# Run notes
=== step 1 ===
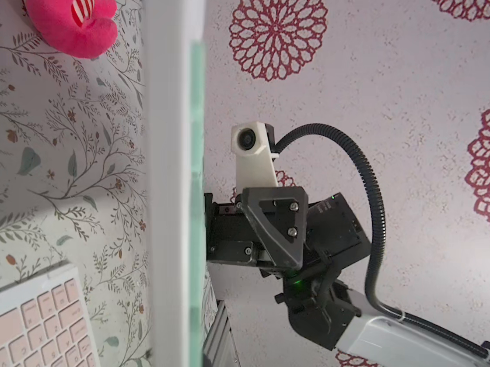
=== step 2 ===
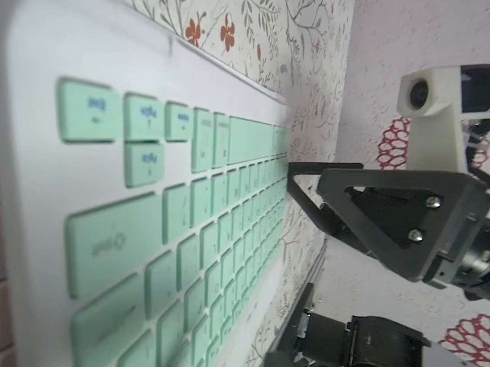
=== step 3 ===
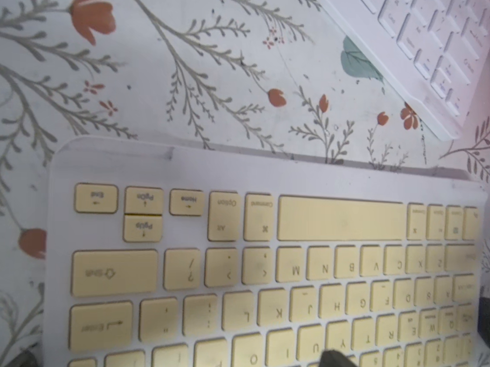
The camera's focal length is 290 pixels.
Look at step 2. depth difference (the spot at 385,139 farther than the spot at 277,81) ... 18.6 inches.
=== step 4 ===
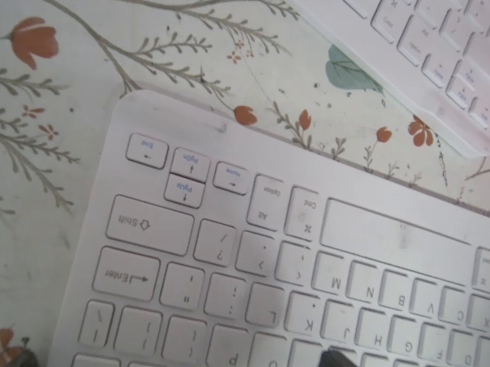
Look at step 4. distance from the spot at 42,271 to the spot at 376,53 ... 5.9 inches.
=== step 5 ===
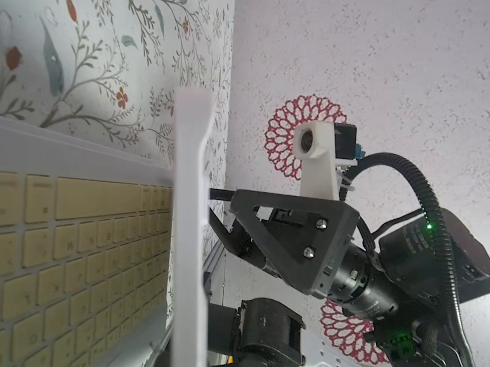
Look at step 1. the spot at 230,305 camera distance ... 28.8 inches.
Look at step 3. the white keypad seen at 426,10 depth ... 7.0 inches.
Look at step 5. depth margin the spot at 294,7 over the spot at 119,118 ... 17.6 inches.
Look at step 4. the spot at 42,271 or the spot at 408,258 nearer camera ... The spot at 42,271.
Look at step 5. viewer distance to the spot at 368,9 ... 24.8 inches.
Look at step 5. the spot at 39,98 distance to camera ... 4.7 inches.
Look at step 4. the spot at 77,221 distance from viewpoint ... 3.3 inches.
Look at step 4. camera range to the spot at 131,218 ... 3.6 inches.
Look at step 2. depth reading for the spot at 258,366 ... 11.4 inches.
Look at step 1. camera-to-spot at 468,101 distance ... 25.9 inches.
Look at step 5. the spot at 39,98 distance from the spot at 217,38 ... 15.6 inches.
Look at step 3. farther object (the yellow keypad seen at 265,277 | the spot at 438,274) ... The spot at 438,274.
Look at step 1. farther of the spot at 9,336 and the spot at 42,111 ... The spot at 42,111.
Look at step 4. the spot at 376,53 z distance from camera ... 5.5 inches.
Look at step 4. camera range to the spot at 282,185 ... 4.6 inches.
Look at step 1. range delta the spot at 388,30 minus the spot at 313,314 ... 12.9 inches.
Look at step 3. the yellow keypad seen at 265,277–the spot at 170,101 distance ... 2.9 inches.
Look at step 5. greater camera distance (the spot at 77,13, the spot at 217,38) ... The spot at 217,38.
